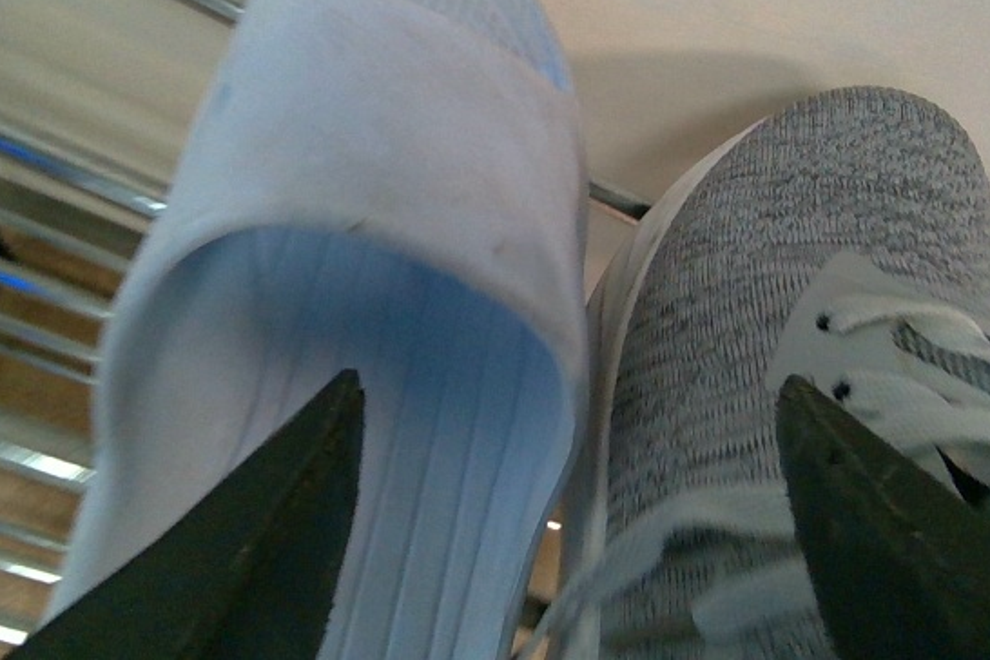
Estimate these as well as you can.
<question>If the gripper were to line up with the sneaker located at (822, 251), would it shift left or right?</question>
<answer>My answer: right.</answer>
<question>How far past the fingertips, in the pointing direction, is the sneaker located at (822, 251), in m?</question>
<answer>Looks like 0.052 metres.</answer>
